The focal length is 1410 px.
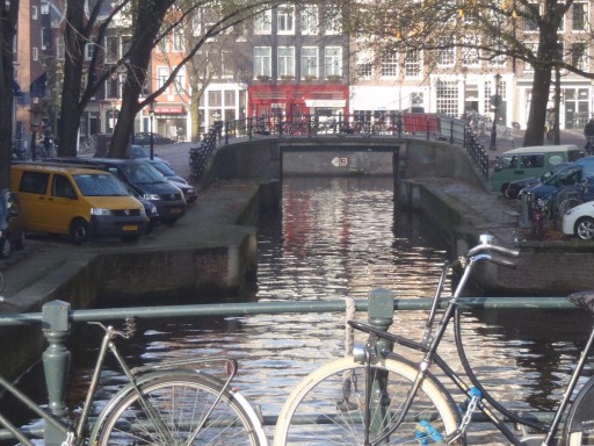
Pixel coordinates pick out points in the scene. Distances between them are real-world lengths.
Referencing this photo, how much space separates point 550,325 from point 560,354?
10.5 ft

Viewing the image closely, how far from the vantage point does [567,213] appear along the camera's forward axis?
106 ft

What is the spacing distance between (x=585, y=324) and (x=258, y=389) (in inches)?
374

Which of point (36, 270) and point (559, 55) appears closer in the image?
point (36, 270)

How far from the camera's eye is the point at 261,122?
6537 centimetres

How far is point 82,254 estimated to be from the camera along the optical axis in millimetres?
26728

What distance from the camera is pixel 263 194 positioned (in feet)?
171

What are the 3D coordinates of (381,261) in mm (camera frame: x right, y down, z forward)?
(2159, 997, 36236)

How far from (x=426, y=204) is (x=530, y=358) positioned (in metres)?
28.5

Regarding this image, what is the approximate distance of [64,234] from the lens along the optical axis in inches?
1203

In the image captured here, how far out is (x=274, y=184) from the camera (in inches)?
2154

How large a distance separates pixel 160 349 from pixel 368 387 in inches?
659

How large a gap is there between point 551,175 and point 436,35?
11230 millimetres

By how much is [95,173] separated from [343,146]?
30.8m

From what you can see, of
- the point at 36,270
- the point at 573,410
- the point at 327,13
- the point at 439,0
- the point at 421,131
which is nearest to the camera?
the point at 573,410

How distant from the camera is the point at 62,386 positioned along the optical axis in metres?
5.80

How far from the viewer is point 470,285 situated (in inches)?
1280

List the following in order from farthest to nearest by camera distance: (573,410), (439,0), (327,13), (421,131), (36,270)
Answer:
(421,131) → (327,13) → (439,0) → (36,270) → (573,410)

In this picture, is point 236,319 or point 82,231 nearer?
point 236,319

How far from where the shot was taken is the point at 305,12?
130 feet

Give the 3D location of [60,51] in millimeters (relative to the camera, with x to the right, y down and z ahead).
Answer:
(-8046, -5832, 48020)

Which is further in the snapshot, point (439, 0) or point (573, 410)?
point (439, 0)

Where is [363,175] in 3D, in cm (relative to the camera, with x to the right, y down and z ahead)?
(350, -247, 7409)
